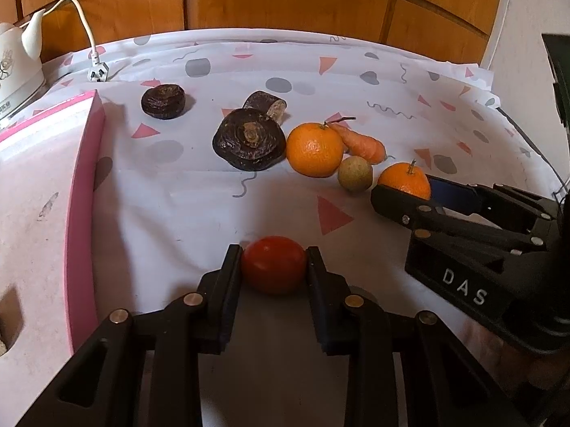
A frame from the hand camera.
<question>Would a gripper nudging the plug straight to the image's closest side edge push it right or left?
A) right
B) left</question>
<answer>B) left</answer>
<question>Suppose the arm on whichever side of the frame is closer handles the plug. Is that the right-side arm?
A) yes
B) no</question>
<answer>B) no</answer>
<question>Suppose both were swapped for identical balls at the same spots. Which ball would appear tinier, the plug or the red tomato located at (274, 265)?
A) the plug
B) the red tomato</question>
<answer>A) the plug</answer>
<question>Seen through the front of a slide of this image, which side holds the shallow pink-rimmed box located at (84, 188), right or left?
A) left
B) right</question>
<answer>A) left</answer>
